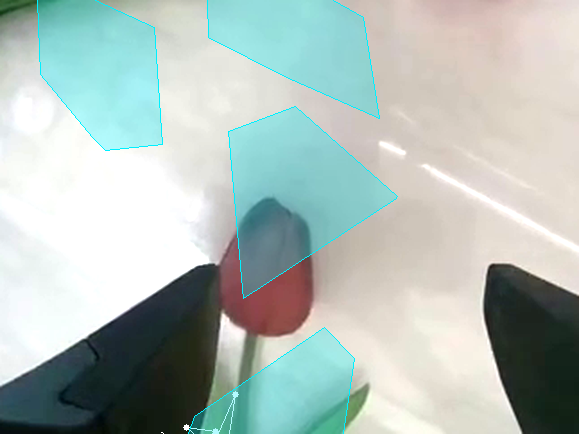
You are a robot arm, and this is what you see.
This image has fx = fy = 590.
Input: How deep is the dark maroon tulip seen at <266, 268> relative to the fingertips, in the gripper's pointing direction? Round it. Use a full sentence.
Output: The forward offset of the dark maroon tulip seen at <266, 268> from the gripper's fingertips along the tool axis is 8 cm.
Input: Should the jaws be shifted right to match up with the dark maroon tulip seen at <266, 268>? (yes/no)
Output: no
